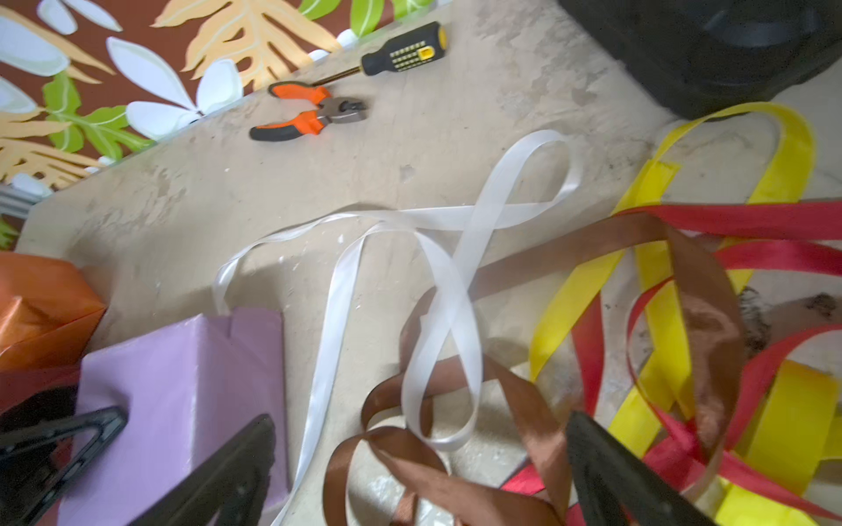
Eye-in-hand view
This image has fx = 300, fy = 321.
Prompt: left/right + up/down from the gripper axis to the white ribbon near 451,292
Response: 2.3 centimetres right / 3.4 centimetres down

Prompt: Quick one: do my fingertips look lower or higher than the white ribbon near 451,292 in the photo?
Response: Lower

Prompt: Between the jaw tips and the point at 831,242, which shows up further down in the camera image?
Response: The jaw tips

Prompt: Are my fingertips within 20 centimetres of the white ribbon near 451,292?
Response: Yes

